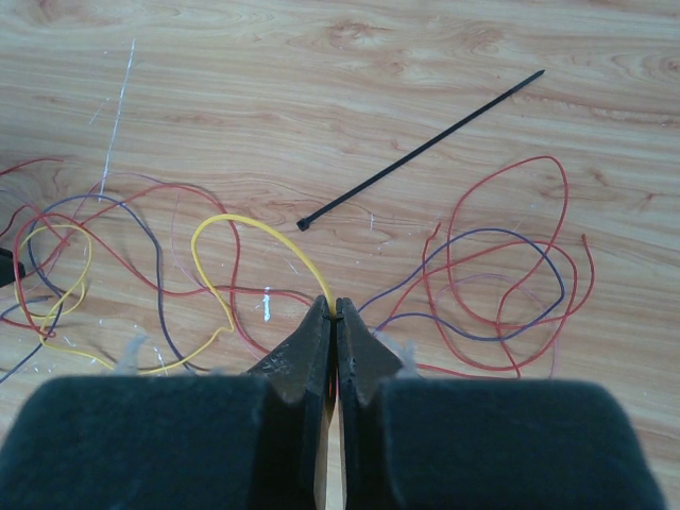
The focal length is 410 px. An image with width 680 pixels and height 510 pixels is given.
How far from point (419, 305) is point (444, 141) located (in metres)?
0.138

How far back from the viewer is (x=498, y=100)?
1.136 feet

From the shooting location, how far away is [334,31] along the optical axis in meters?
0.379

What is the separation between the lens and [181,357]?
0.311 meters

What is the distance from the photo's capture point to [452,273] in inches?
12.26

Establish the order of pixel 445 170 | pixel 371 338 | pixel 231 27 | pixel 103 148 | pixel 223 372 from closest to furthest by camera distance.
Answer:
pixel 371 338
pixel 223 372
pixel 445 170
pixel 103 148
pixel 231 27

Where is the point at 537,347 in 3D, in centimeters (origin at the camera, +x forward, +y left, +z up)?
(29.3, -14.3, -6.8)

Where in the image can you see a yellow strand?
[239,219]

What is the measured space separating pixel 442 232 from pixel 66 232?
0.312 meters

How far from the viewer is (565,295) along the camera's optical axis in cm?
30.1

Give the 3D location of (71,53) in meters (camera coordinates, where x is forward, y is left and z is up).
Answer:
(0.397, 0.258, 0.193)

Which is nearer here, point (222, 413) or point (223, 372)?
point (222, 413)

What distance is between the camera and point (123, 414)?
0.032 metres

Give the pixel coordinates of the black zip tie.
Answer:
(425, 143)

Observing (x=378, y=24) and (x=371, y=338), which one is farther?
(x=378, y=24)

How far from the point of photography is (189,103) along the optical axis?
1.216 feet

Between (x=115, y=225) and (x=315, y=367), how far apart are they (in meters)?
0.320

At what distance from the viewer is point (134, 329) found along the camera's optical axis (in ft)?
1.047

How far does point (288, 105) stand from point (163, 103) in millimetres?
116
